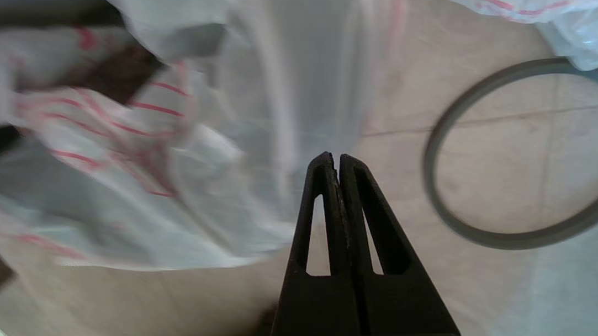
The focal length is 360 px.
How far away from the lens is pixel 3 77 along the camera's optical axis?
0.203m

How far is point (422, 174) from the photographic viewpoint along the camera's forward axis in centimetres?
47.6

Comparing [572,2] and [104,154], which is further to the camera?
[572,2]

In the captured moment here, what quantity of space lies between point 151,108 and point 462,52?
350 millimetres

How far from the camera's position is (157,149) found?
200 millimetres

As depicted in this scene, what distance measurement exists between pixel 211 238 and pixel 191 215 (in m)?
0.016

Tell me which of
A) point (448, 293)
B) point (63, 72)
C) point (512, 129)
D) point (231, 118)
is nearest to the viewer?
point (231, 118)

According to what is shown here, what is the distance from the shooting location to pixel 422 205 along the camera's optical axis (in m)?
0.501

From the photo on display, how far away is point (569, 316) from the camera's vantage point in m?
0.556

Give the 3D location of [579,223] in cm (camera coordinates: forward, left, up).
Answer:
(46.9, -38.8, -7.6)

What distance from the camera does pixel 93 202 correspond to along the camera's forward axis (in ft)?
0.680

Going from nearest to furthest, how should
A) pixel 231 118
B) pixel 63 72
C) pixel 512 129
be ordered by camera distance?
pixel 231 118 → pixel 63 72 → pixel 512 129

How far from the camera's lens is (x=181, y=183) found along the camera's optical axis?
18.8 centimetres

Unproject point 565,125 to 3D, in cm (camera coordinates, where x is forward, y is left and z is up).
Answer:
(41.8, -32.6, 5.2)

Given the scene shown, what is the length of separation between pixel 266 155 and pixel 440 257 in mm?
462

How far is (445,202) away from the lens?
49.1cm

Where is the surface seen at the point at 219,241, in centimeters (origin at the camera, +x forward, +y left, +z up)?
(19.2, 4.3, -4.0)

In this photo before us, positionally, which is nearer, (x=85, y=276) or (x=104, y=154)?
(x=104, y=154)

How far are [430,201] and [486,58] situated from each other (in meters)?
0.198

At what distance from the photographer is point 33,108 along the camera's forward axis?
207mm

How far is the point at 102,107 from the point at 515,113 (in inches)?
17.10

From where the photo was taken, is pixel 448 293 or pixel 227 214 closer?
pixel 227 214

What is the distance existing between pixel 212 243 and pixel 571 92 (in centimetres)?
43.8
